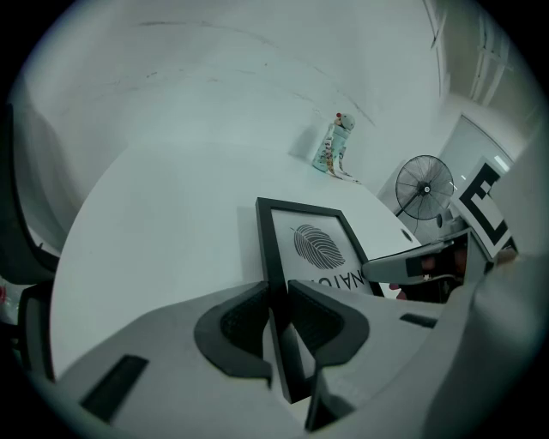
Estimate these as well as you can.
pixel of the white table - column 171, row 214
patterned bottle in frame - Yes
